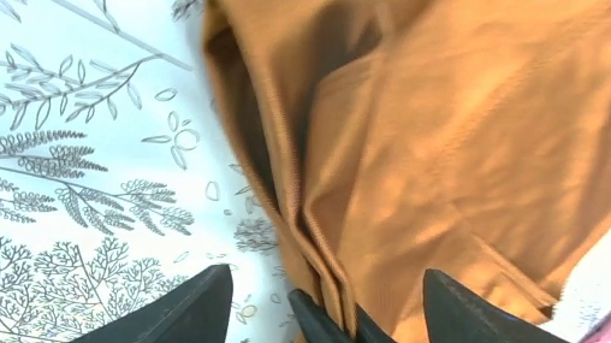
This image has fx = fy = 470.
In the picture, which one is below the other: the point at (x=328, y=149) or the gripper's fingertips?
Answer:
the gripper's fingertips
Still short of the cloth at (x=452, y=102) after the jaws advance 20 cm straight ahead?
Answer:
no
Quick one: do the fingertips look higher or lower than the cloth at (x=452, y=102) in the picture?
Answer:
lower
